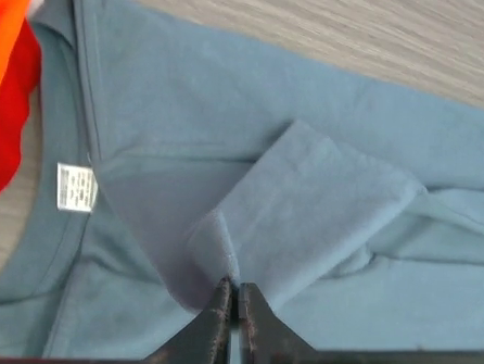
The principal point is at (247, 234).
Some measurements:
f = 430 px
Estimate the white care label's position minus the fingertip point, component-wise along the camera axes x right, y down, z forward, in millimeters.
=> (-99, -49, 105)
